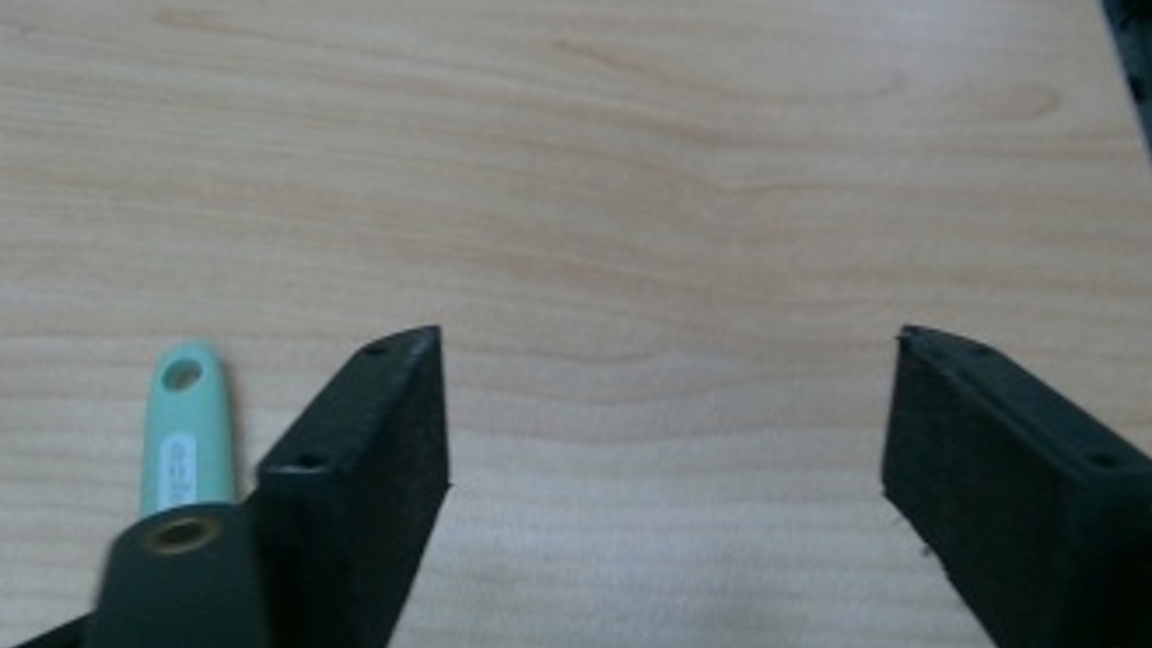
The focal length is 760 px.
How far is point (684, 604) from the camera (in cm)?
14.5
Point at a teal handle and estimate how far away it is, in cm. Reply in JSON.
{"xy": [190, 436], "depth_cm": 15.3}
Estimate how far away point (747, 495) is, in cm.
15.5
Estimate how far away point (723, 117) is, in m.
0.203
